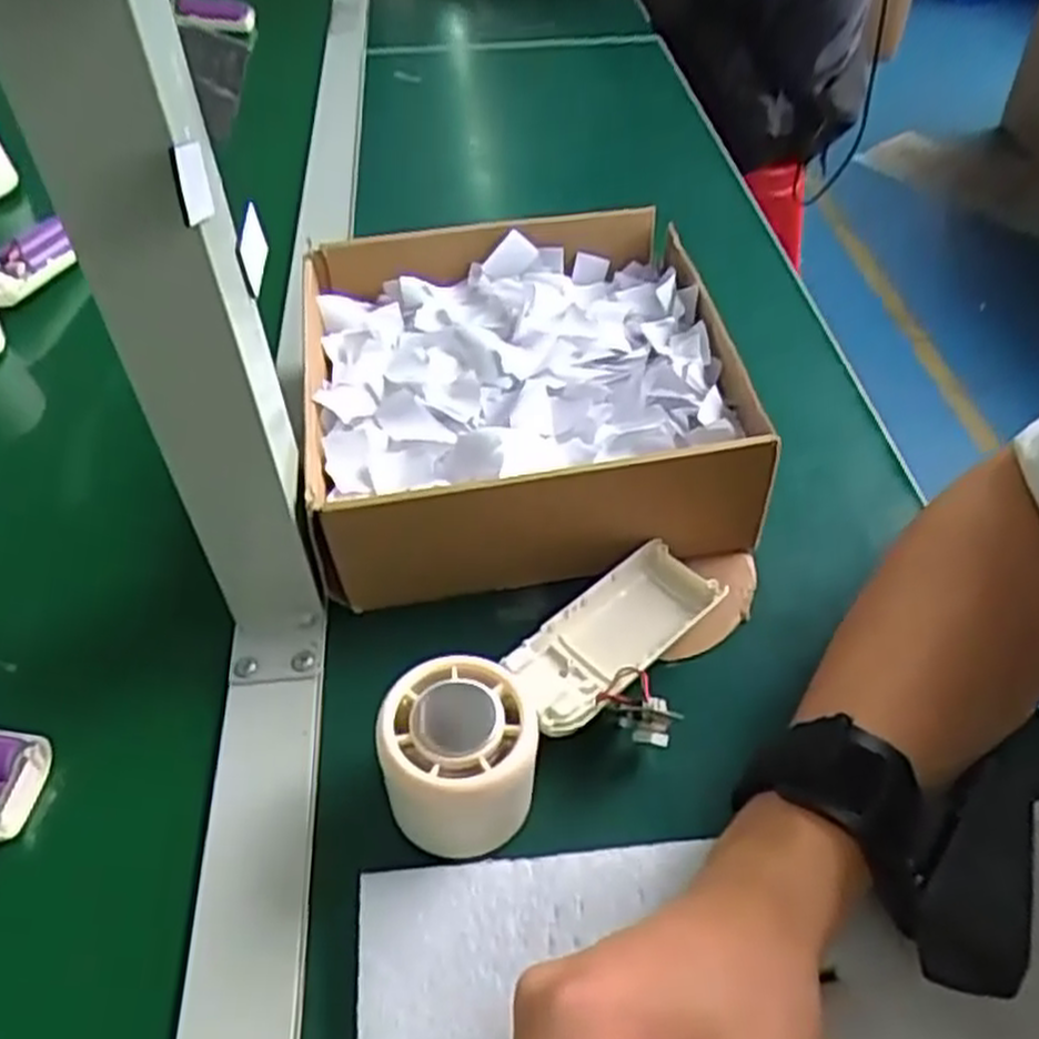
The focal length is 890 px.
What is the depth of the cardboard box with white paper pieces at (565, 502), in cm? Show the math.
Edges: (305, 437), (778, 437)
Real size ≈ 24.7 cm
Size in the image = 778 - 305 = 473 px
Depth = focal length * real size / size in the image = 890 * 24.7 / 473 = 46.5 cm
